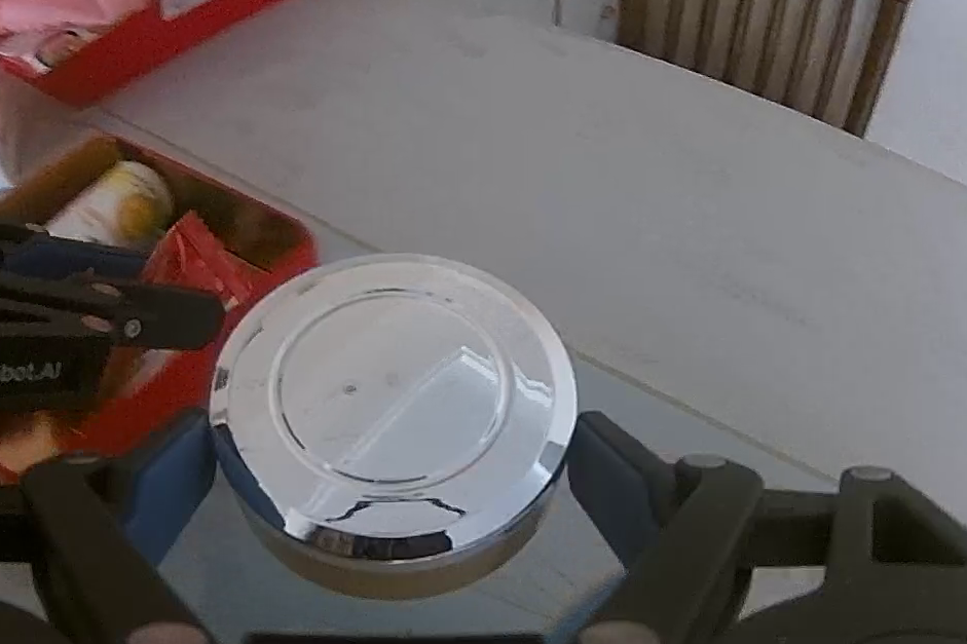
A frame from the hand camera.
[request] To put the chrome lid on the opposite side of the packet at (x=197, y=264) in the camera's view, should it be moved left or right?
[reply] left
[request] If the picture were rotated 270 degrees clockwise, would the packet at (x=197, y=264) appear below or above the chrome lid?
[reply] below
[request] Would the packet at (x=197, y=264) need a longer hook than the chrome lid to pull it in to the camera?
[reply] yes
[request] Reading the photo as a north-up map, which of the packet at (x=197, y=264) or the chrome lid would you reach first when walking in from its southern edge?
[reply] the chrome lid
